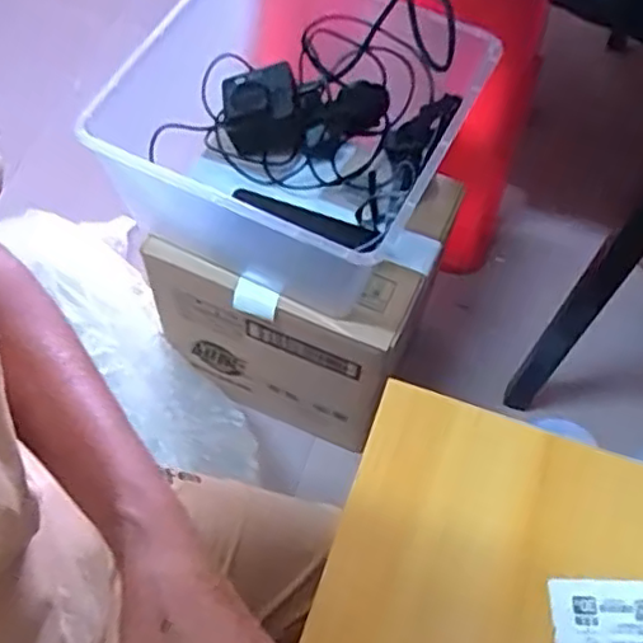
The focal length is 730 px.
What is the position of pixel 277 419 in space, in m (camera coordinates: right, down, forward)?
(-0.061, 0.136, 0.993)

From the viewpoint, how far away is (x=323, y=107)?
83.0cm

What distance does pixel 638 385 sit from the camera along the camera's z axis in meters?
1.104

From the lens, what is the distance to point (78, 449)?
1.031 feet

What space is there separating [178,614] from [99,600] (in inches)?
7.93

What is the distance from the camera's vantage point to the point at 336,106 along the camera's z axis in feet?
2.719

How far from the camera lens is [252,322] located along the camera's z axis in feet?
2.588

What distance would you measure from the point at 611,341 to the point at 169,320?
2.198ft

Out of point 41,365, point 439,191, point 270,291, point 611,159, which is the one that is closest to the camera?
point 41,365

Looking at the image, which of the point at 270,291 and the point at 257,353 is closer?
the point at 270,291

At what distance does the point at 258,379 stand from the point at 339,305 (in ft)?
0.702

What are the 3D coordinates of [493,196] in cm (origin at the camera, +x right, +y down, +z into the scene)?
(23.9, -17.2, 105.8)

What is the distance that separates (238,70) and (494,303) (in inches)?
24.38

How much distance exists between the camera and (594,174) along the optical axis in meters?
1.332

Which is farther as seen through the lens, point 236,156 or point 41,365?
point 236,156

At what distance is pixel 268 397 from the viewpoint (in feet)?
3.079

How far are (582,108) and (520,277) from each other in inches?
12.65

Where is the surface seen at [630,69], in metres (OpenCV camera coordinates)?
(0.476, -0.386, 1.200)

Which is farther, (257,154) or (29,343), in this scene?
(257,154)

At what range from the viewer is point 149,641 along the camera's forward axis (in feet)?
0.851

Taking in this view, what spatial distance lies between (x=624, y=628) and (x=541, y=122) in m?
1.134

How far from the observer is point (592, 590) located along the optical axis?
400 mm

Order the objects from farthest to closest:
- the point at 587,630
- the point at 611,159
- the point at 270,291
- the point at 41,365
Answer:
the point at 611,159
the point at 270,291
the point at 587,630
the point at 41,365
